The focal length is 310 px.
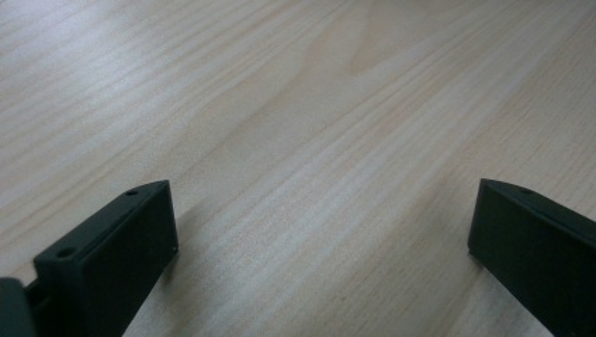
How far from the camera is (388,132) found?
12.3cm

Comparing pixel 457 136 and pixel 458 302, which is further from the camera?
pixel 457 136

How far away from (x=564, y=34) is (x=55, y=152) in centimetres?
23.7

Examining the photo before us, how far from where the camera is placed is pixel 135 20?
0.495 feet

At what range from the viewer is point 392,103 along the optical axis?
13.0 cm

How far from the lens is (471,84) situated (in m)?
0.136

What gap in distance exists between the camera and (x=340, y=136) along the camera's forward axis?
0.121 metres

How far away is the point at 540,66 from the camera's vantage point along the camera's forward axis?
0.142 meters

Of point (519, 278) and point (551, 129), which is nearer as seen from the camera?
point (519, 278)

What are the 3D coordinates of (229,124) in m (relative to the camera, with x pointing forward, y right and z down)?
(0.123, -0.028, -0.018)

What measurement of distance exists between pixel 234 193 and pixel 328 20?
0.334ft

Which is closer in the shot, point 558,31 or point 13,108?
point 13,108

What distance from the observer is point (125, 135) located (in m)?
0.120

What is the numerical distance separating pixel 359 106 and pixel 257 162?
0.049 m

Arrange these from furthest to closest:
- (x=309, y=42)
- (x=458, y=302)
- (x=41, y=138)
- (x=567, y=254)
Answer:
(x=309, y=42), (x=41, y=138), (x=458, y=302), (x=567, y=254)

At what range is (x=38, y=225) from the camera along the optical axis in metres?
0.103

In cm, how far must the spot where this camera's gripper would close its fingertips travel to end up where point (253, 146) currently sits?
3.2

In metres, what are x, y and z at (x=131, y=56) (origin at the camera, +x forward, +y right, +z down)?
(0.139, -0.077, -0.052)

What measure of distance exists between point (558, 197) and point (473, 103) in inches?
1.89

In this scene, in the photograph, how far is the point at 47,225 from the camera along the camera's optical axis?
10.3 cm

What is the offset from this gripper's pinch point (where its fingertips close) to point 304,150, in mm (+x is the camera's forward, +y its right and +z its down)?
(5, -7, -14)

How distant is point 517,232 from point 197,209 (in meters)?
0.094

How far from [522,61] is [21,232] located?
215 millimetres

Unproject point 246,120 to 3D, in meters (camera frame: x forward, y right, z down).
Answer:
(0.124, -0.021, -0.020)

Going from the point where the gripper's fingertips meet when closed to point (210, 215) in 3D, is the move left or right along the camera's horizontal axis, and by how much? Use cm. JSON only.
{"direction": "left", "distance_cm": 4.0}

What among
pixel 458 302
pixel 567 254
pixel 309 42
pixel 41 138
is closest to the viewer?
pixel 567 254

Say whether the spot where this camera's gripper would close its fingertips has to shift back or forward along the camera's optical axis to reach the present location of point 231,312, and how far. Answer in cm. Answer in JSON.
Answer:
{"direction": "back", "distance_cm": 2.2}
